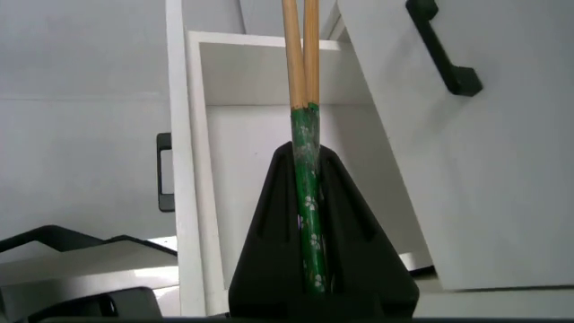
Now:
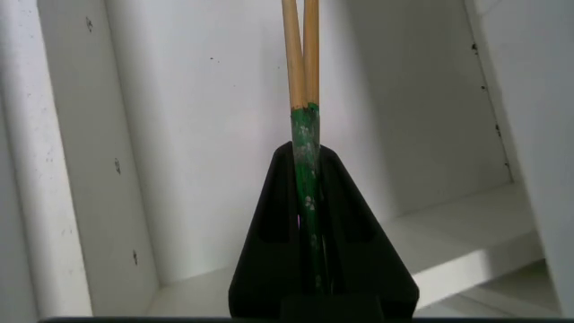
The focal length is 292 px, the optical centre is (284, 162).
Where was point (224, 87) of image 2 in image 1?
[264, 171]
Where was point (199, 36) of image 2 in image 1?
[251, 142]
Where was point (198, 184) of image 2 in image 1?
[245, 228]
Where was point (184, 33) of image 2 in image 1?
[243, 140]
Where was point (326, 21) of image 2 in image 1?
[325, 136]
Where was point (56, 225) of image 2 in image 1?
[211, 217]
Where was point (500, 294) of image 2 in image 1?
[421, 282]
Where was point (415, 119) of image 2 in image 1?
[383, 197]
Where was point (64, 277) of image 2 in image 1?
[212, 239]
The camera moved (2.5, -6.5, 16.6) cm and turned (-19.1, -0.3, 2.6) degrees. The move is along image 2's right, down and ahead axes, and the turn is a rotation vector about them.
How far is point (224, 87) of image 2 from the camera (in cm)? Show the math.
In image 1: (264, 171)
Lens distortion: small
Corrected for the turn = (264, 171) rotated by (19.1, 0.3, -2.6) degrees = (263, 72)
Disparity in x = 263 − 224 = 39 px
Pixels from centre = 263 − 284 = -21 px
Depth = (focal length × move right − pixels from centre × move ahead) ÷ disparity = (292 × 2.5 − (-21) × 16.6) ÷ 39 = (730 − (-348.6)) ÷ 39 = 1078.6 ÷ 39 = 27.7 cm
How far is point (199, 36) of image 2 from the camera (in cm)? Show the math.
In image 1: (251, 142)
Lens distortion: small
Corrected for the turn = (251, 142) rotated by (19.1, 0.3, -2.6) degrees = (247, 40)
Disparity in x = 247 − 199 = 48 px
Pixels from centre = 247 − 284 = -37 px
Depth = (focal length × move right − pixels from centre × move ahead) ÷ disparity = (292 × 2.5 − (-37) × 16.6) ÷ 48 = (730 − (-614.2)) ÷ 48 = 1344.2 ÷ 48 = 28.0 cm
